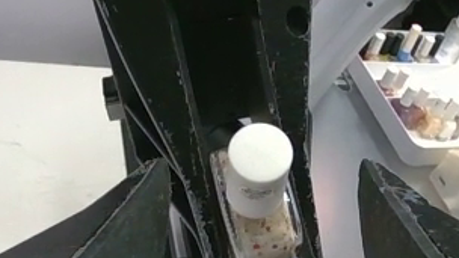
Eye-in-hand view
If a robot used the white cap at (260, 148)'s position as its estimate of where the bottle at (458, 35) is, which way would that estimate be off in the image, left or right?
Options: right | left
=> left
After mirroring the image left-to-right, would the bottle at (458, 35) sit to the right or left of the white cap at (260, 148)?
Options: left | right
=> left
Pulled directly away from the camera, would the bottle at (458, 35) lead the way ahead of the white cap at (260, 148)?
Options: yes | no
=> yes
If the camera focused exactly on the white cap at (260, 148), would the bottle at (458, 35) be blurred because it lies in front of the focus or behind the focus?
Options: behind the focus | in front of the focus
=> behind the focus
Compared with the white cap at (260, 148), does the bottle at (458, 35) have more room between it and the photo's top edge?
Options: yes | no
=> no
